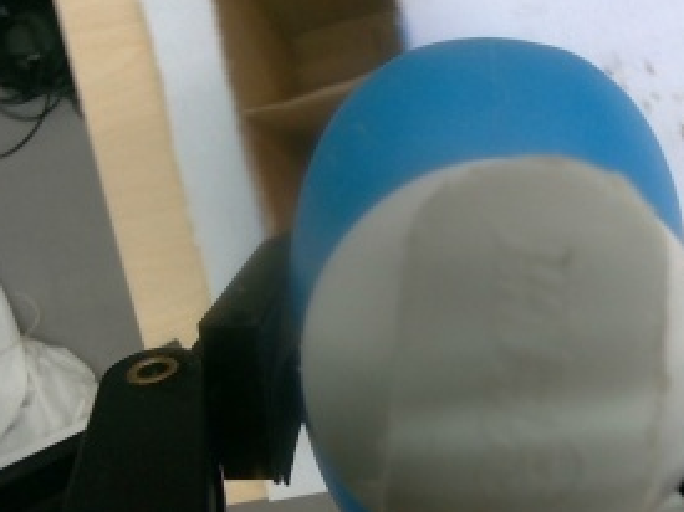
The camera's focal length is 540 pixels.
I want to know how far the point at (205, 269) is from the camera.

Measured from the camera, the point at (205, 269) is 20 inches away.

I want to know how far the point at (180, 78) is from the camera.

Measured from the camera, the point at (180, 78) is 20 inches away.

I want to know how far the point at (498, 36) is from the camera.

Measured from the camera, the point at (498, 36) is 17 inches away.

I want to know how far the point at (361, 18) is from the camera.

Measured from the camera, the point at (361, 18) is 18 inches away.

